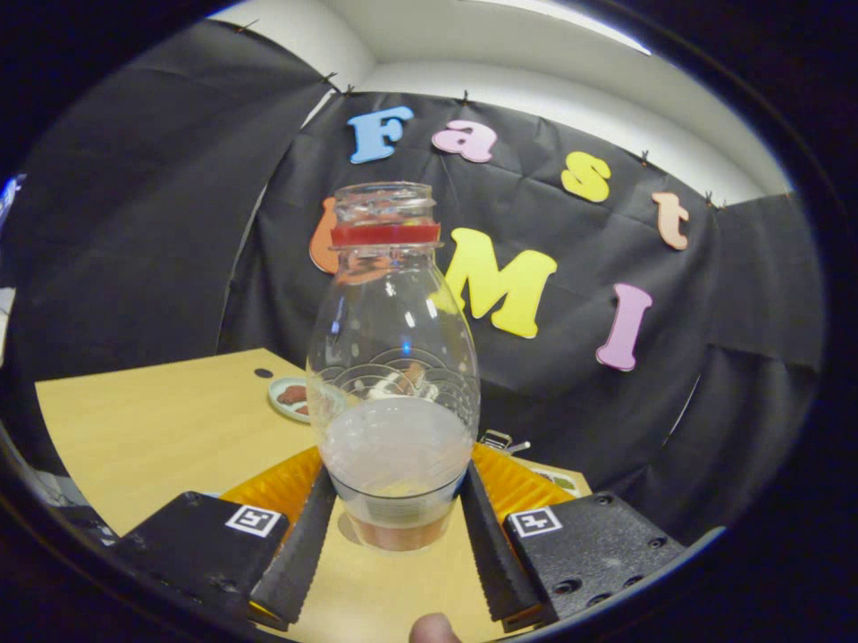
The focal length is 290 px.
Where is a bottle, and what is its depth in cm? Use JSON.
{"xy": [391, 358], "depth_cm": 8.3}
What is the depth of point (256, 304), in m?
1.000
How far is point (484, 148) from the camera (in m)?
0.829
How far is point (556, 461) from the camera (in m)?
0.742
